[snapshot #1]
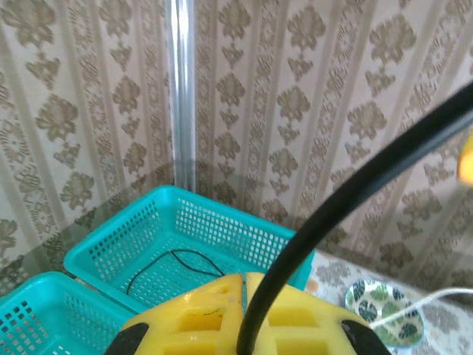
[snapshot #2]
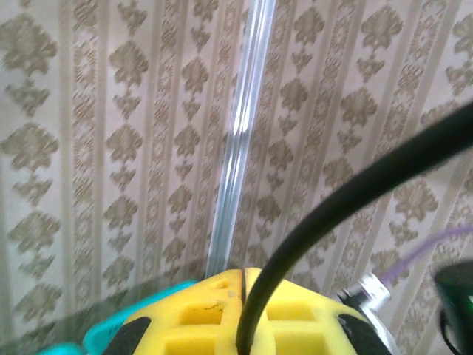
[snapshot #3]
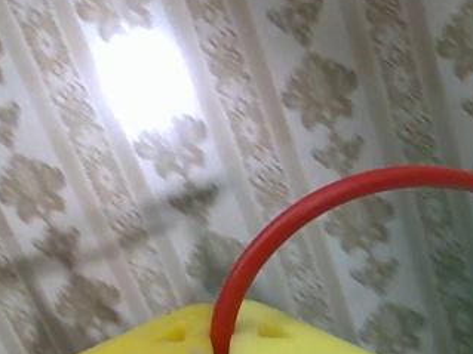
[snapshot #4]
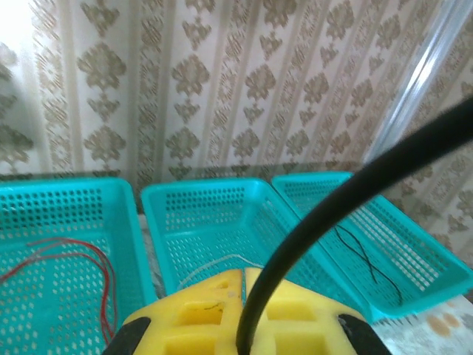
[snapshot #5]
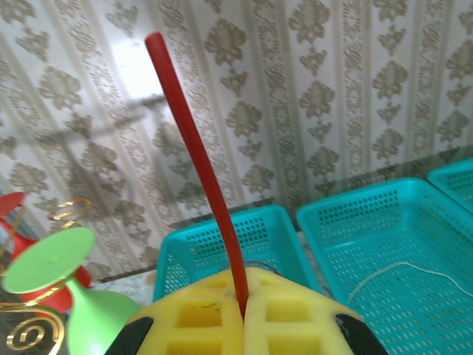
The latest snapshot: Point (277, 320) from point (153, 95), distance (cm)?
48.6 cm.
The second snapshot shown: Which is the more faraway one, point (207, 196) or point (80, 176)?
Point (207, 196).
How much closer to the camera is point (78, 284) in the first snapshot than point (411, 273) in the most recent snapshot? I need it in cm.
9.3 cm.
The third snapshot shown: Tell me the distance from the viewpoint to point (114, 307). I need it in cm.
59.7 cm.
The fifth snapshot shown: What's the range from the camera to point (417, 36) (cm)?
49.9 cm.
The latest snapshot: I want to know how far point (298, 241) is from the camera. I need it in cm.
50.7 cm.
